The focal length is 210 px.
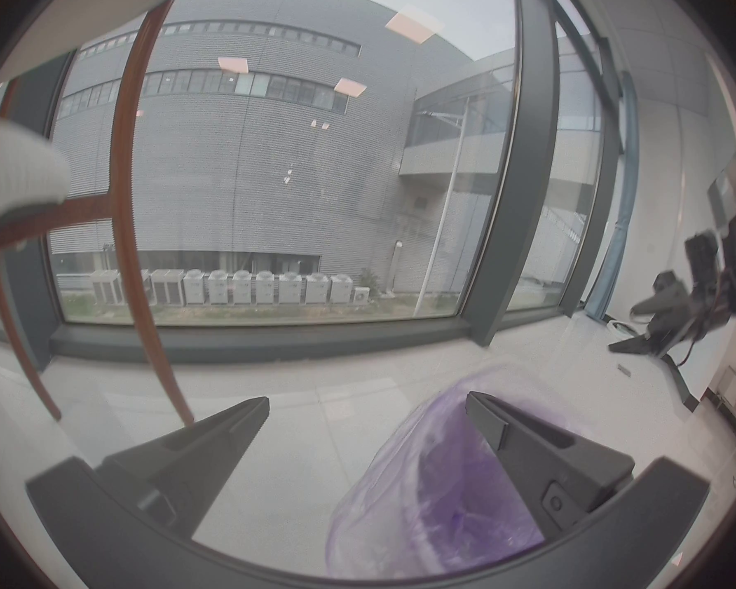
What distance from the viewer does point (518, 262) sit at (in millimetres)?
632

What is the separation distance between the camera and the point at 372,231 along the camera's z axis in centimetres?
57.7

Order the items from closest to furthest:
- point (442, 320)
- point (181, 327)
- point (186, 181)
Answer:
point (186, 181)
point (181, 327)
point (442, 320)

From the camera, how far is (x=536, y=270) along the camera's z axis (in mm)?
1048

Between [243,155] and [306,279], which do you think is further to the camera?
[306,279]

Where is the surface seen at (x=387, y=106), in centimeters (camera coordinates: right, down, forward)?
(5.5, -49.0, 44.2)

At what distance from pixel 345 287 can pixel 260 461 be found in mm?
465

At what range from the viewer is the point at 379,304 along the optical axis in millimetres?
681

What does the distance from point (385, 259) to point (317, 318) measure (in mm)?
263

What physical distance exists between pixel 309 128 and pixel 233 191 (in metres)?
0.226

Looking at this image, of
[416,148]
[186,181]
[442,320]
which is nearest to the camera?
[186,181]

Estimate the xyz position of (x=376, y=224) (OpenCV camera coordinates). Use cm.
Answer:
(2.4, -19.3, 57.2)

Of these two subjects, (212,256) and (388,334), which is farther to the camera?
(388,334)

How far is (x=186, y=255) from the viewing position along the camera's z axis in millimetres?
403

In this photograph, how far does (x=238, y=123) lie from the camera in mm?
337

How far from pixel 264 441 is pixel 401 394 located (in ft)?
1.050

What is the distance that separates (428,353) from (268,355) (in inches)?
18.81

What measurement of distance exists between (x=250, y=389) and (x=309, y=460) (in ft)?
0.648

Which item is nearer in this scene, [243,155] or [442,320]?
[243,155]

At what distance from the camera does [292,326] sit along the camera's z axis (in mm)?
557

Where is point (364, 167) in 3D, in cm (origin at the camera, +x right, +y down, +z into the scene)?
(-0.8, -32.5, 49.5)

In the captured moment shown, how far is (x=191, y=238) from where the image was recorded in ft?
1.297

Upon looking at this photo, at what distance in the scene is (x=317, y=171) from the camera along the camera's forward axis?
17.98 inches
